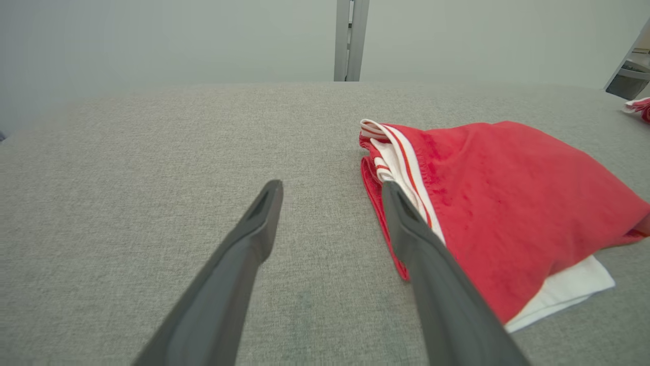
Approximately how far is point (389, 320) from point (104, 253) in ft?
0.628

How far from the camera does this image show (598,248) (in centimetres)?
15.8

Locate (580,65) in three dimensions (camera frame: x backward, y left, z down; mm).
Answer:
(-798, -861, -365)

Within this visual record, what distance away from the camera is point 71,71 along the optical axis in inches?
22.14

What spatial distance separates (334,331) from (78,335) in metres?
0.144

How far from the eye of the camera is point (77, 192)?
199mm

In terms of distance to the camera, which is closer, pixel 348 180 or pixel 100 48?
pixel 348 180

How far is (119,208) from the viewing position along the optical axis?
7.42 inches

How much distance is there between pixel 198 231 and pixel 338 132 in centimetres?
16.8

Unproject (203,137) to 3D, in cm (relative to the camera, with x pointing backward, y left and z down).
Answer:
(-26.0, 12.9, -3.8)

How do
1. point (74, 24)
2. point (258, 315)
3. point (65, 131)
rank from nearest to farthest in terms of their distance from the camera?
point (258, 315) < point (65, 131) < point (74, 24)

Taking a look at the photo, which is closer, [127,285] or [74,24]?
[127,285]

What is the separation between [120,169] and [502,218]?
0.315 meters

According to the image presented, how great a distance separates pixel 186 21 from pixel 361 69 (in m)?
0.448

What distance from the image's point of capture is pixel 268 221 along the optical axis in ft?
0.269

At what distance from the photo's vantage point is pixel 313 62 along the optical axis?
66.6 cm

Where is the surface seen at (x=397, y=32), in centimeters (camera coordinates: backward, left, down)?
(-64.7, -18.7, -37.0)

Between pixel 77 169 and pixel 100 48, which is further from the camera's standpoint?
pixel 100 48

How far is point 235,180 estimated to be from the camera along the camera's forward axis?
21.4 centimetres

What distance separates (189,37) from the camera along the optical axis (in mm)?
573

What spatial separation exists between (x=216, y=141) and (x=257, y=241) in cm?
20.8

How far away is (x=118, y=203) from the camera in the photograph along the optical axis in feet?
0.630

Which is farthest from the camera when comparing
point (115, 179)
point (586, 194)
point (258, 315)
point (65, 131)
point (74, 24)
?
point (74, 24)
